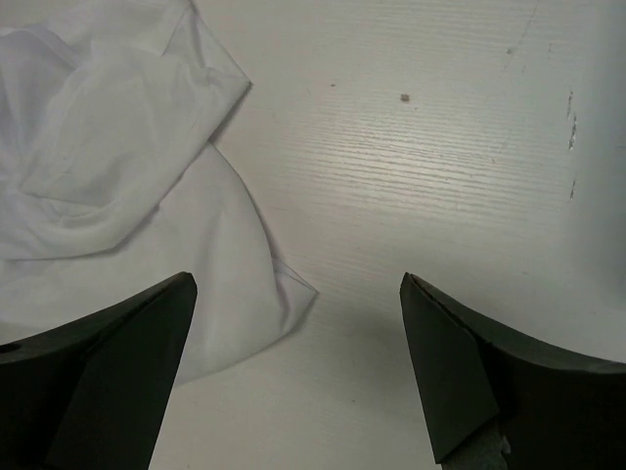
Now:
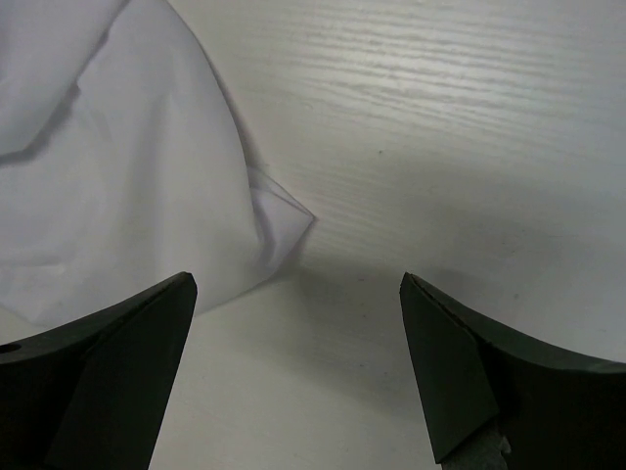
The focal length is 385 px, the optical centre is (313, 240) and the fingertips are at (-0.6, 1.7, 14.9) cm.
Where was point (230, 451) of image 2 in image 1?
out of view
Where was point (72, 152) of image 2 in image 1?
[148, 248]
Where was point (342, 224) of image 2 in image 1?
[337, 296]
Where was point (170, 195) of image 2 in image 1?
[218, 277]
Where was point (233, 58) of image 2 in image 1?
[264, 189]
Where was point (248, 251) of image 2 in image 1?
[272, 314]
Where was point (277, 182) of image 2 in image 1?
[291, 268]
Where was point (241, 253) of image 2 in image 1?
[267, 316]
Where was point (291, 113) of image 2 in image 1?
[302, 223]
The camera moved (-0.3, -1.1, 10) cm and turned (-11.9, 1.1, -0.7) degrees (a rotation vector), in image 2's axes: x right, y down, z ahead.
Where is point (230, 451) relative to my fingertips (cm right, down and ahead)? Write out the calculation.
Match in image 1: out of view, so can't triangulate
Estimated depth ≈ 26.6 cm
Right of the camera ≈ -5.8 cm
Down from the camera ≈ 14.8 cm
Offset = (right, down, depth) − fingertips = (-5.8, 14.8, 26.6) − (-0.6, 1.7, 14.9) = (-5.2, 13.1, 11.7) cm
Between the fingers? no
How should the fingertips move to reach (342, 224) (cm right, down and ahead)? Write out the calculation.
Match in image 1: (337, 296)
Lens distortion: small
With the camera's turn undone = (337, 296) rotated by (11.9, -1.1, 0.7) degrees = (329, 216)
Shift in x = 329 − 342 = -13 px
Pixels from centre = 329 − 313 = 16 px
Depth = (focal length × move right − pixels from centre × move ahead) ÷ shift = (385 × (-0.3) − 16 × 10) ÷ (-13) = (-115.5 − 160) ÷ (-13) = -275.5 ÷ (-13) = 21.2 cm
Right of the camera = (x − centre x) × depth ÷ focal length = (342 − 313) × 21.2 ÷ 385 = 1.6 cm
Down from the camera = (y − centre y) × depth ÷ focal length = (224 − 240) × 21.2 ÷ 385 = -0.9 cm
Offset = (right, down, depth) − fingertips = (1.6, -0.9, 21.2) − (-0.6, 1.7, 14.9) = (2.2, -2.6, 6.3) cm
Between the fingers? no
